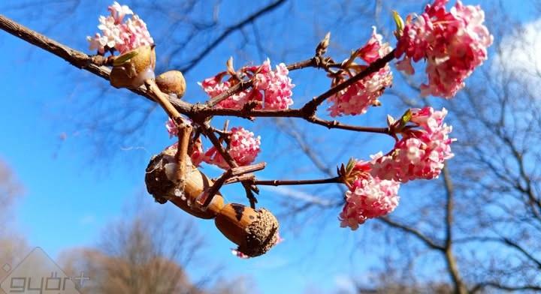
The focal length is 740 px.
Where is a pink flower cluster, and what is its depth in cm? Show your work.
Position in the image: (237, 148)
Edge pixels: (169, 136), (259, 150)
Size in pixels = sqrt((259 - 169)^2 + (150 - 136)^2) = 91 px
Real size ≈ 4.0 cm
Depth = focal length * real size / size in pixels = 740 * 4.0 / 91 = 32.5 cm
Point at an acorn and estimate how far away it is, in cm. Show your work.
Position in the image: (170, 187)
Edge pixels: (149, 163), (218, 212)
Size in pixels = sqrt((218 - 149)^2 + (212 - 163)^2) = 85 px
Real size ≈ 2.9 cm
Depth = focal length * real size / size in pixels = 740 * 2.9 / 85 = 25.2 cm
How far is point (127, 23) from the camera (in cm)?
27.1
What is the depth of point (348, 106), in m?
0.302
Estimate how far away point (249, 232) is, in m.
0.273
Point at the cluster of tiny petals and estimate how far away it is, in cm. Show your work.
Position in the image: (261, 91)
Edge pixels: (204, 90), (294, 86)
Size in pixels = sqrt((294 - 204)^2 + (90 - 86)^2) = 90 px
Real size ≈ 3.9 cm
Depth = focal length * real size / size in pixels = 740 * 3.9 / 90 = 32.1 cm
